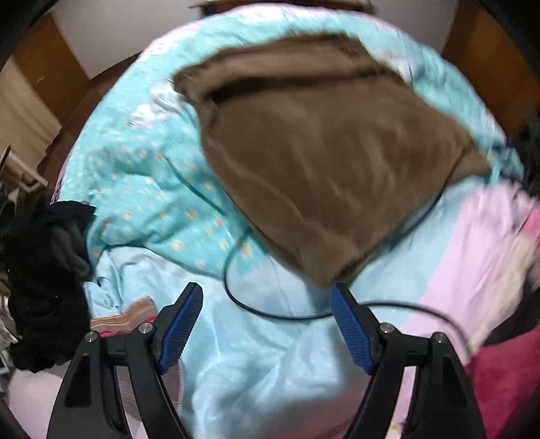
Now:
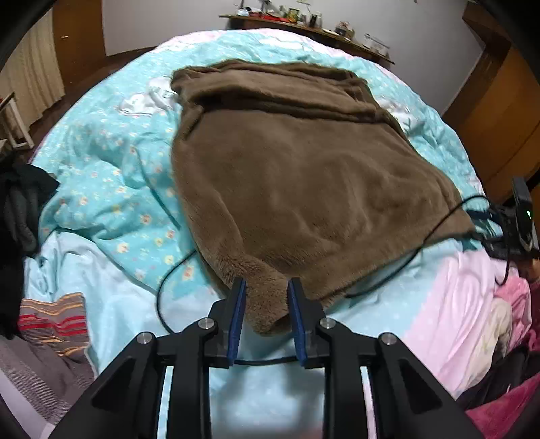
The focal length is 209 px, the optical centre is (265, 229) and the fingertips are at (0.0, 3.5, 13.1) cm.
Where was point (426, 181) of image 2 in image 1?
[437, 128]
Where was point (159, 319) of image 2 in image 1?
[229, 297]
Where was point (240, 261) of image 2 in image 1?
[300, 229]
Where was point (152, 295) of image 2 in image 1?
[215, 280]
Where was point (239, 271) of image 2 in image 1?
[300, 238]
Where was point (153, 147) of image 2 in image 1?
[179, 149]
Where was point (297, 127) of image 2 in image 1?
[307, 99]
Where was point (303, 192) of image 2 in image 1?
[329, 160]
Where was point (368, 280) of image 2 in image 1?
[400, 228]
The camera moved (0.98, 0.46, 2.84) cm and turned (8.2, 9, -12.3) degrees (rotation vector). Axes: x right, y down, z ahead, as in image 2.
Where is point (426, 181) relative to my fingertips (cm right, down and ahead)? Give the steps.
In image 1: (437, 128)
Lens distortion: too large to triangulate
Estimated depth: about 22.3 cm
Right of the camera: about 22.7 cm
Down from the camera: about -6.8 cm
From the fingertips = (right, down, depth) - fingertips = (22.7, -6.8, 22.3) - (0.0, 3.5, 13.1) = (22.7, -10.3, 9.2) cm
Between the fingers? no
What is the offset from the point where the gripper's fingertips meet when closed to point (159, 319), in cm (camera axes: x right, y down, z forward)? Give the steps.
In image 1: (229, 297)
Lens distortion: too large to triangulate
Estimated depth: about 16.0 cm
Right of the camera: about -9.7 cm
Down from the camera: about 8.2 cm
From the fingertips = (right, down, depth) - fingertips = (-9.7, 8.2, 16.0) - (0.0, 3.5, 13.1) = (-9.7, 4.7, 2.9) cm
Between the fingers? no
